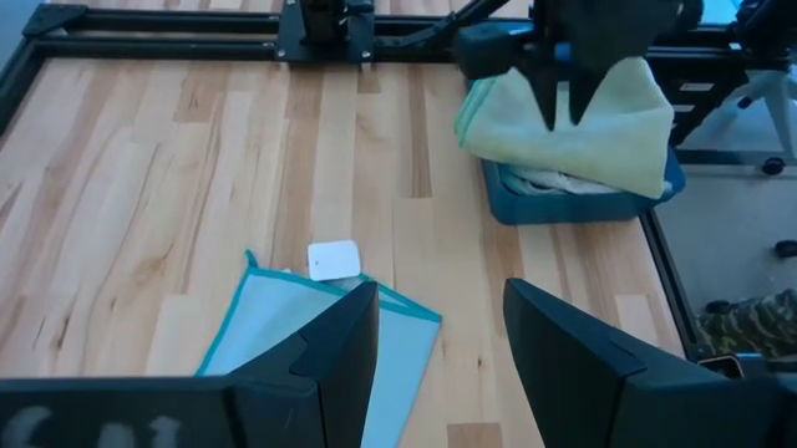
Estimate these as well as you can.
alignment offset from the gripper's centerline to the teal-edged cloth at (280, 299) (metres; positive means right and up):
-0.127, -0.139
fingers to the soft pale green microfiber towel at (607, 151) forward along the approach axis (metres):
0.281
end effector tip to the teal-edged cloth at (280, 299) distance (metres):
0.305
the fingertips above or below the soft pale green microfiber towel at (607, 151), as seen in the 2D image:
below
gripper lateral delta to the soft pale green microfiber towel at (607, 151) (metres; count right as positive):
0.180
